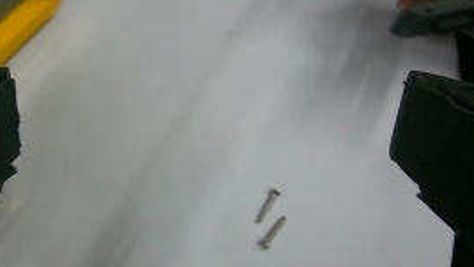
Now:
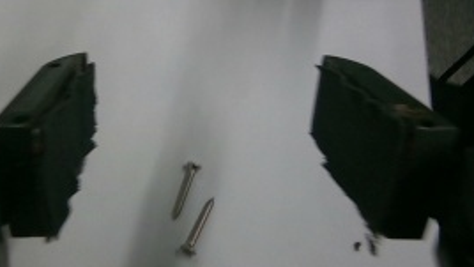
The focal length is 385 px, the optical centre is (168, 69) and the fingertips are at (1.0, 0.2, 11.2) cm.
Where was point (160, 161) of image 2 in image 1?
[247, 183]
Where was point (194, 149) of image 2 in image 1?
[276, 181]
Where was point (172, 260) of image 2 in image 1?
[252, 248]
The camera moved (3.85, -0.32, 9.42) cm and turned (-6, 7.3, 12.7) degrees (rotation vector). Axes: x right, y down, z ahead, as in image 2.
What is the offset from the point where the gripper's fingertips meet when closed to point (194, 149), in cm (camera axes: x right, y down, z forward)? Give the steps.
In image 1: (276, 181)
Lens distortion: small
Without the rotation = (276, 181) rotated by (6, -7.3, -12.7) degrees = (240, 116)
Disparity in x = 240 − 194 = 46 px
Pixels from centre = 240 − 168 = 72 px
Depth = (focal length × move right − pixels from centre × move ahead) / disparity = (385 × 3.85 − 72 × 9.42) / 46 = (1482.25 − 678.24) / 46 = 804.01 / 46 = 17.5 cm
Right of the camera = (x − centre x) × depth / focal length = (194 − 168) × 17.5 / 385 = 1.2 cm
Down from the camera = (y − centre y) × depth / focal length = (149 − 69) × 17.5 / 385 = 3.6 cm
Offset = (right, down, depth) − fingertips = (1.2, 3.6, 17.5) − (1.0, 0.2, 11.2) = (0.2, 3.4, 6.3) cm
If I closed now, would that point be between the fingertips? no
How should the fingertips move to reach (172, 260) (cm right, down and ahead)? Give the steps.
In image 1: (252, 248)
Lens distortion: small
Without the rotation = (252, 248) rotated by (6, -7.3, -12.7) degrees = (230, 182)
Disparity in y = 182 − 260 = -78 px
Pixels from centre = 182 − 69 = 113 px
Depth = (focal length × move down − pixels from centre × move ahead) / disparity = (385 × (-0.32) − 113 × 9.42) / (-78) = (-123.2 − 1064.46) / (-78) = -1187.66 / (-78) = 15.2 cm
Right of the camera = (x − centre x) × depth / focal length = (172 − 168) × 15.2 / 385 = 0.2 cm
Down from the camera = (y − centre y) × depth / focal length = (260 − 69) × 15.2 / 385 = 7.5 cm
Offset = (right, down, depth) − fingertips = (0.2, 7.5, 15.2) − (1.0, 0.2, 11.2) = (-0.8, 7.3, 4.0) cm
If I closed now, would that point be between the fingertips? no
